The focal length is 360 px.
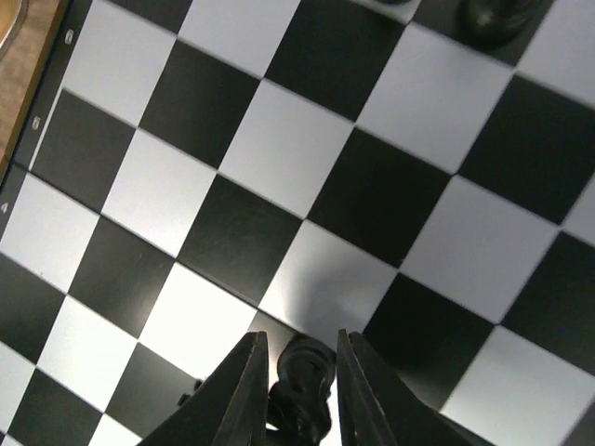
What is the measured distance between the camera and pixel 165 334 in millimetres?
122

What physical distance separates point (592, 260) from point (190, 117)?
123 mm

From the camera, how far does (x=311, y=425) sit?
10.0 centimetres

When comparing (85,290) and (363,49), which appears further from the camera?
(85,290)

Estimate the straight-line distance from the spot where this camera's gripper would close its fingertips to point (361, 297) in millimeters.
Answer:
26

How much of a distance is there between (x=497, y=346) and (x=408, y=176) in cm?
5.5

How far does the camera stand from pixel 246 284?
11.5cm

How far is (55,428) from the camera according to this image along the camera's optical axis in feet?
0.437

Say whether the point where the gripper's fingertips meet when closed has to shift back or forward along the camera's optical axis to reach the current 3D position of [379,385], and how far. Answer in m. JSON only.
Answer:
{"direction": "back", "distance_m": 0.031}

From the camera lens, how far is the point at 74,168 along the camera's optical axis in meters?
0.124

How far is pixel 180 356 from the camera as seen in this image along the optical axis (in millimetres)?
121

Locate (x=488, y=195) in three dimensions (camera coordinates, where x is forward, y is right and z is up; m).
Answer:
(0.101, 0.054, 0.008)

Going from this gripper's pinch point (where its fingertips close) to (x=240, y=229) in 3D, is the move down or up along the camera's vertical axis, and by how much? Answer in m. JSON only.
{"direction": "up", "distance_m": 0.032}

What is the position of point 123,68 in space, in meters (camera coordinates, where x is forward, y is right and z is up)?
(0.118, -0.057, 0.051)

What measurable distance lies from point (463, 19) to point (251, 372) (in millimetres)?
105

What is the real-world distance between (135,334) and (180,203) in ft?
0.159

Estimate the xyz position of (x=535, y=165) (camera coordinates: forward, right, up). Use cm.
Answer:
(9.8, 6.5, 1.6)

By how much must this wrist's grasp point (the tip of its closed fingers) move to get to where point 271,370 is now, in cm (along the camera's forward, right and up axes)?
(2.1, -0.9, -1.3)

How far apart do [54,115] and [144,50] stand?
40 mm

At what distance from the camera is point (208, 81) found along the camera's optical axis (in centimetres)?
11.3

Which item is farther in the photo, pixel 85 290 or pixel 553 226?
pixel 85 290

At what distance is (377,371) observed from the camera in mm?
69

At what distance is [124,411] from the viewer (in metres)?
0.127

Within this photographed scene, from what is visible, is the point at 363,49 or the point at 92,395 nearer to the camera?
the point at 363,49

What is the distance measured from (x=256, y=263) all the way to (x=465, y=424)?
0.079 metres
